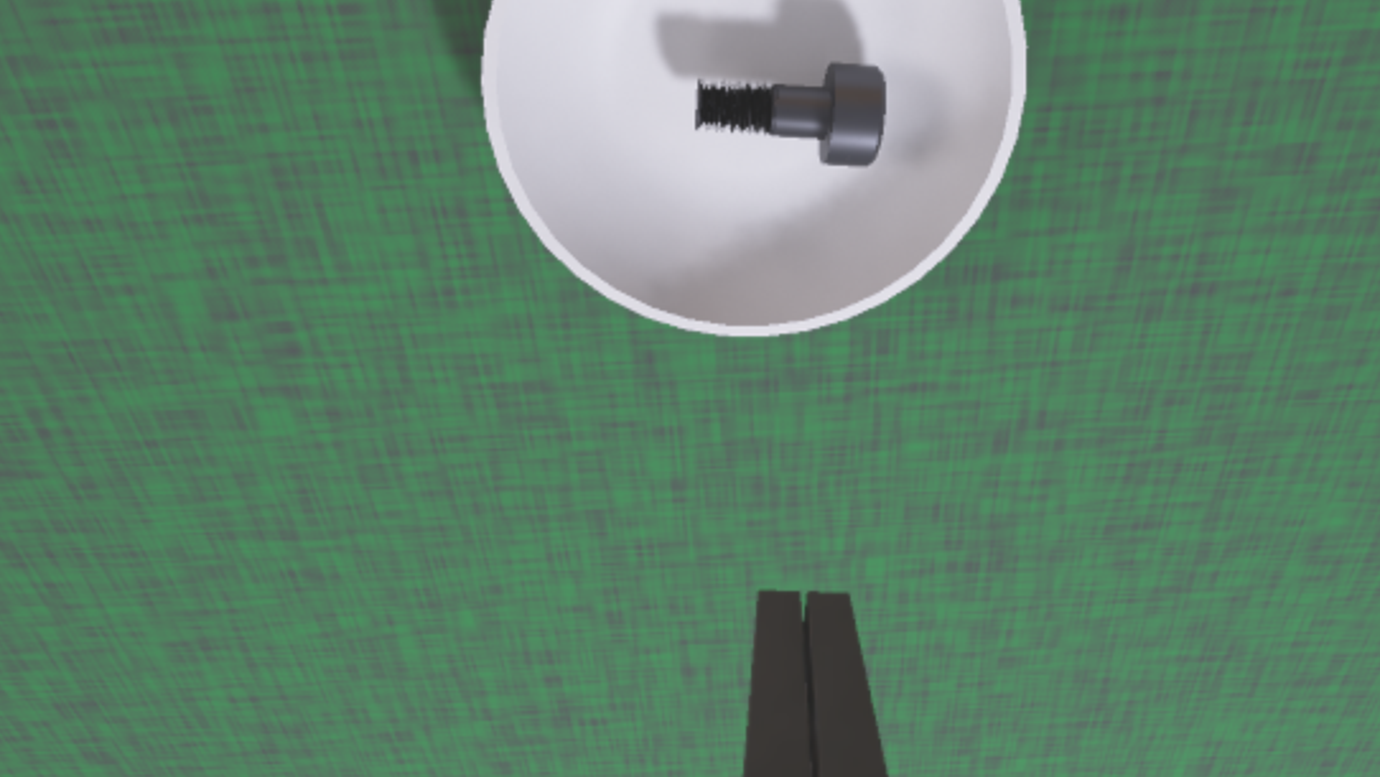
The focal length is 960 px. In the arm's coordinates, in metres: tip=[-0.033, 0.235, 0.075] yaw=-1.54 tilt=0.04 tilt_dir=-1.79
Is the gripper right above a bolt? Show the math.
Bolt: at (808, 113)
Spot straight below the gripper: (750, 150)
Error right in the image ≈ 0.012 m
Error up in the image ≈ 0.017 m
Image right, in the arm's axes = (cos(yaw), sin(yaw)) = (cos(-1.54), sin(-1.54)) = (0.031, -1.000)
Image up, in the arm's axes = (-sin(yaw), cos(yaw)) = (1.000, 0.031)
Move = error right × image right + error up × image up = 0.012 × (0.031, -1.000) + 0.017 × (1.000, 0.031) = (0.017, -0.011) m
Target = tip + move = (-0.033, 0.235) + (0.017, -0.011) = (-0.016, 0.224) m
Distance to move = √(0.017² + (-0.011)²) = 0.02025 m
Lined up (within 0.02 m)? 0.02025 ≥ 0.02, so no
